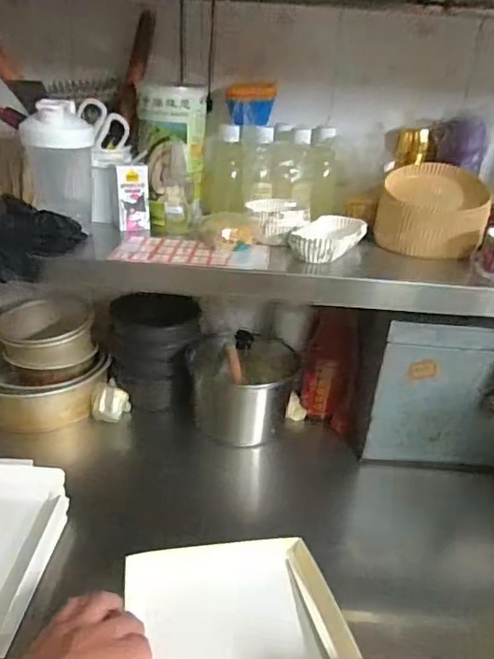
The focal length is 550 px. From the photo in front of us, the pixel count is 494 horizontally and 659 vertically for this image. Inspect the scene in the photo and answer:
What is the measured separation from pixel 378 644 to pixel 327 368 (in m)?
0.54

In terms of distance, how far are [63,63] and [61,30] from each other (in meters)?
0.04

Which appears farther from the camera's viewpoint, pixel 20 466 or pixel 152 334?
pixel 152 334

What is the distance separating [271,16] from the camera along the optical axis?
888 millimetres

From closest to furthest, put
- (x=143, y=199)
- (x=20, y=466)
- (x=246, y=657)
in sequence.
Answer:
(x=246, y=657) → (x=20, y=466) → (x=143, y=199)

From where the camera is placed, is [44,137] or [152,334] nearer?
[44,137]

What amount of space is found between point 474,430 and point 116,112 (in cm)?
71.1

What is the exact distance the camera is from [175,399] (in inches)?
40.06

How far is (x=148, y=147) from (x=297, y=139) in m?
0.22

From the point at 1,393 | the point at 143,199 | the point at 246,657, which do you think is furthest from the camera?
the point at 1,393

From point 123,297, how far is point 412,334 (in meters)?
0.49

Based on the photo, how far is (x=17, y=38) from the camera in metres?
0.92

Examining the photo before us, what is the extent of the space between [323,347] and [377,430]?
0.572 feet

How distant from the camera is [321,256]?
2.450 ft

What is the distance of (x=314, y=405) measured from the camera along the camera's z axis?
38.17 inches

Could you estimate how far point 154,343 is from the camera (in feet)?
3.30

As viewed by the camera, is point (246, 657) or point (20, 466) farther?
point (20, 466)

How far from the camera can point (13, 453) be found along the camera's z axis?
95.7cm

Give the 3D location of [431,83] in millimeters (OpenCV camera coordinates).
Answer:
(276, -356, 912)

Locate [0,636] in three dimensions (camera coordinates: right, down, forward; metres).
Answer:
(-0.261, 0.324, 0.527)

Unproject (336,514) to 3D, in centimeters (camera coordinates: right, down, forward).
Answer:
(17.0, 35.5, 100.0)

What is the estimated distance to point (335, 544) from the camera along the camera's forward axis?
0.99m

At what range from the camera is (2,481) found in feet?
2.39
